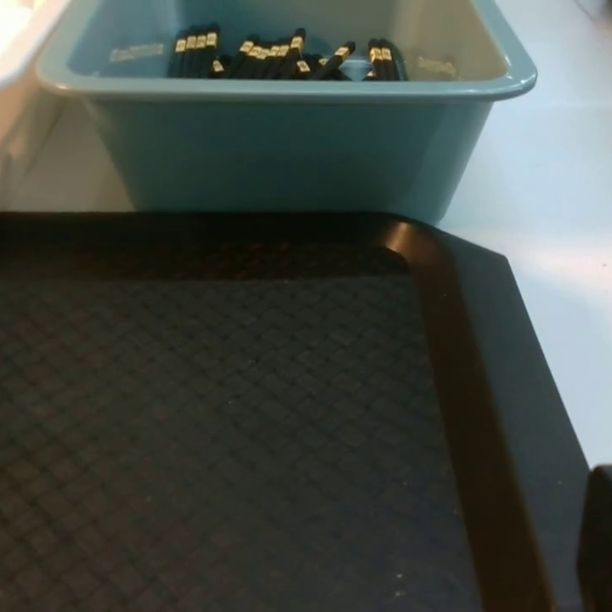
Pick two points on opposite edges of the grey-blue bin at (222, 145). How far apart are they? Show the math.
Actual span ≈ 18.0 cm
Edge pixels: (87, 111), (489, 111)
Span in pixels = 489 - 87 = 402 px
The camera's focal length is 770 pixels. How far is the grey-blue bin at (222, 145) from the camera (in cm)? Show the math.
Distance = focal length × actual span / span in pixels = 770 × 18.0 / 402 = 34.5 cm
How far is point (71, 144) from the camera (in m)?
0.471
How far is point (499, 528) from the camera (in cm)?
24.4
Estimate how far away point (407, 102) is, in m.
0.337
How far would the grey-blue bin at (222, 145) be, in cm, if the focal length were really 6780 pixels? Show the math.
Distance = focal length × actual span / span in pixels = 6780 × 18.0 / 402 = 303.6 cm
